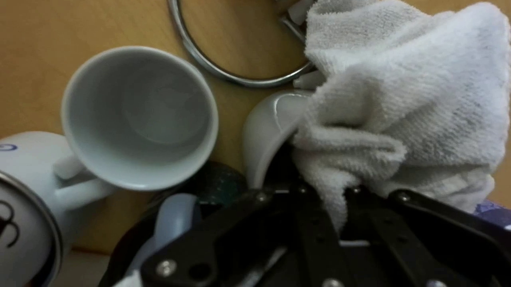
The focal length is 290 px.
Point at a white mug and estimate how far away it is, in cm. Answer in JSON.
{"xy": [139, 113], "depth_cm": 22.4}
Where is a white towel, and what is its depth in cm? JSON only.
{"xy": [403, 128], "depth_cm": 12.2}
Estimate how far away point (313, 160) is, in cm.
13.5
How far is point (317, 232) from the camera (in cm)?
9.1
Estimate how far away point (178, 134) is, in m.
0.232
